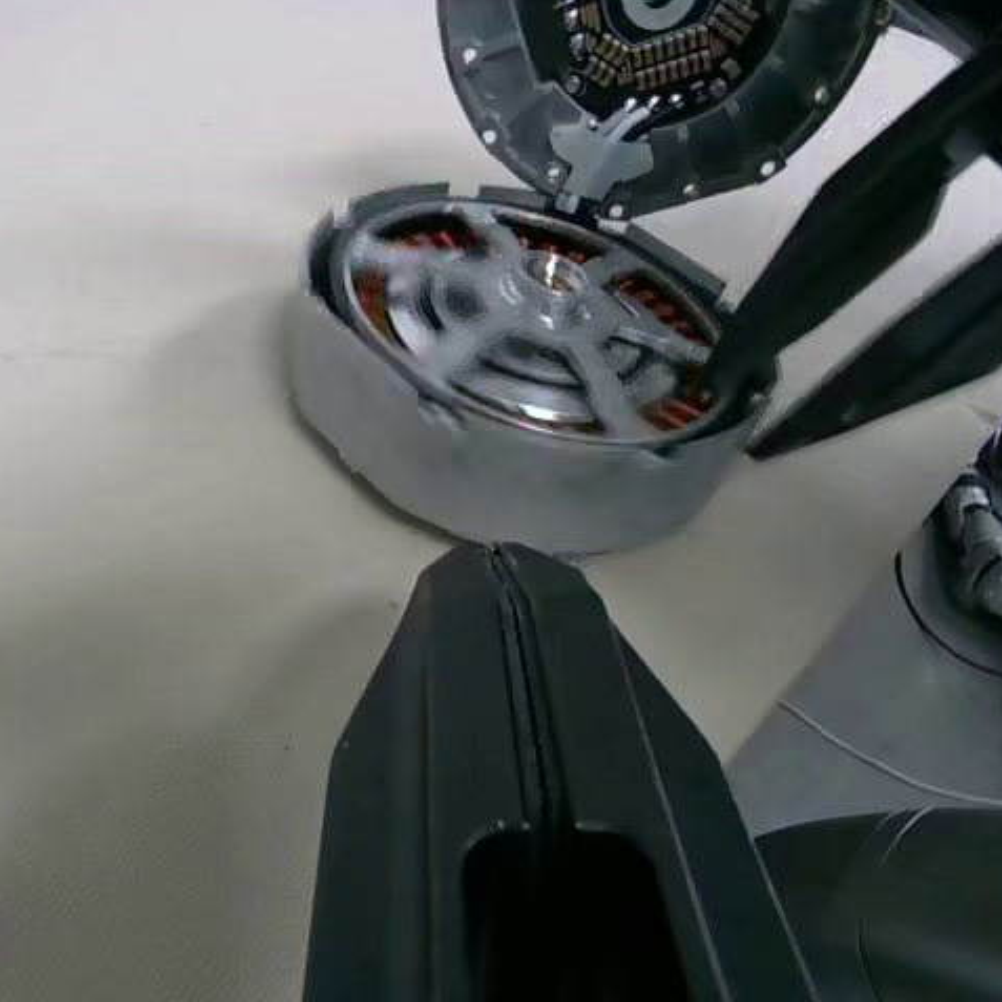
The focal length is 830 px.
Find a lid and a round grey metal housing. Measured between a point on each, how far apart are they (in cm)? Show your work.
Lid: at (631, 103), depth ≈ 16.4 cm
Round grey metal housing: at (498, 356), depth ≈ 15.3 cm
Offset in the image plane ≈ 6.0 cm
Depth offset = 16.4 - 15.3 = 1.1 cm
Distance = √(offset in the image plane² + depth offset²) = √(6.0² + 1.1²) = 6.1 cm
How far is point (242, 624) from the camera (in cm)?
13.3
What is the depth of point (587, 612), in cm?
7.5
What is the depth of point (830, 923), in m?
0.311
